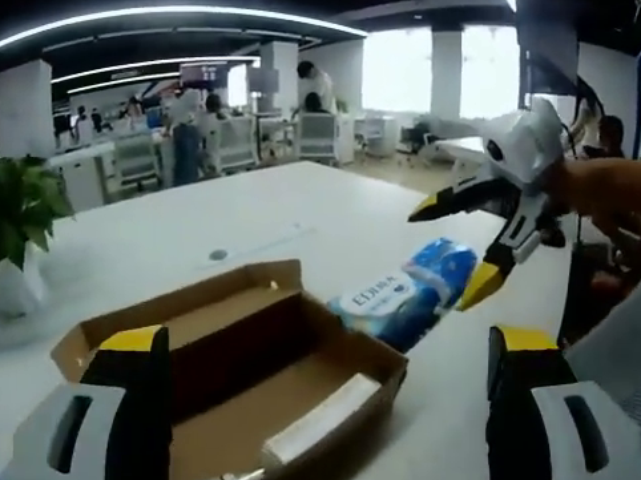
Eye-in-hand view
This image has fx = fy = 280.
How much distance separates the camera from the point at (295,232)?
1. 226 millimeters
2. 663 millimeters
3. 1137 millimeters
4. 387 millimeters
2

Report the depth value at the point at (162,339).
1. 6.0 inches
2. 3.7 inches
2

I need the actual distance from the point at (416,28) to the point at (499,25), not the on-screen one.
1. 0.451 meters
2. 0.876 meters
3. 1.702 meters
3

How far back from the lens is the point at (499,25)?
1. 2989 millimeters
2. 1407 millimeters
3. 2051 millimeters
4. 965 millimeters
1

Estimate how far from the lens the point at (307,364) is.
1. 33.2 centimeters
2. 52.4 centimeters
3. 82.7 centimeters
1

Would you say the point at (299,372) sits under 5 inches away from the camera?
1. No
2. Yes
1

